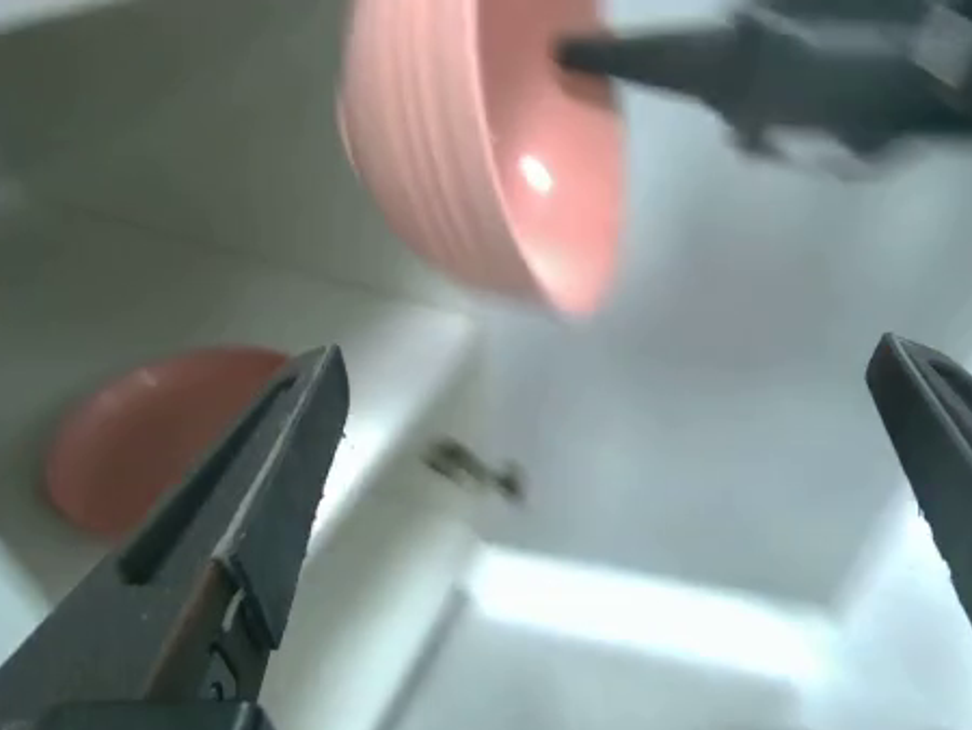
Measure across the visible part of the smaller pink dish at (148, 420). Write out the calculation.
Actual size ≈ 16.3 cm
Opposite edges: (61, 513), (219, 347)
Size in pixels = √((219 - 61)² + (513 - 347)²) = 229 px
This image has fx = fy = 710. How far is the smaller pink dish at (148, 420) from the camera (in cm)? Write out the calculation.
Depth = focal length · actual size / size in pixels = 710 · 16.3 / 229 = 50.5 cm
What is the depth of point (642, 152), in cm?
50.0
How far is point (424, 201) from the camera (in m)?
0.242
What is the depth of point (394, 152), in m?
0.238
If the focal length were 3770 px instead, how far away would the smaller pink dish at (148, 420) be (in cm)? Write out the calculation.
Depth = focal length · actual size / size in pixels = 3770 · 16.3 / 229 = 268.3 cm
